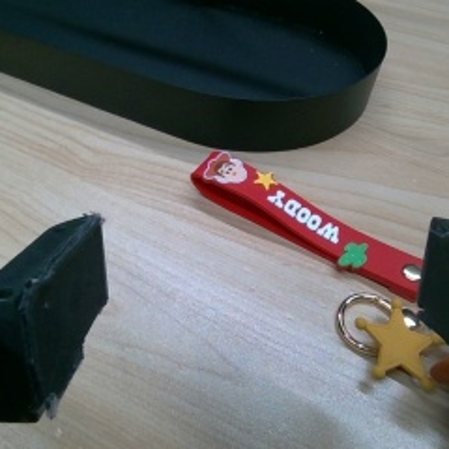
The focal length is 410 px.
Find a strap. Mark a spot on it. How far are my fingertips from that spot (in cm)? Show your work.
Where the fingertips would meet: at (259, 248), depth ≈ 11.2 cm
Strap: at (304, 223), depth ≈ 16.4 cm
Forward = object depth - fingertip depth = 16.4 - 11.2 = 5.2 cm
Right of the fingertips ≈ 2.2 cm
Down from the fingertips ≈ -0.7 cm
Straight-line distance = sqrt(forward^2 + right^2 + down^2) = sqrt(5.2^2 + 2.2^2 + (-0.7)^2) = 5.7 cm
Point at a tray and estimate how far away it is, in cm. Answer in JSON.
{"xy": [206, 96], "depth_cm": 18.3}
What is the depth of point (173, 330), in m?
0.140
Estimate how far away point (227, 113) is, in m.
0.187
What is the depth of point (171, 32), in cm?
27.4
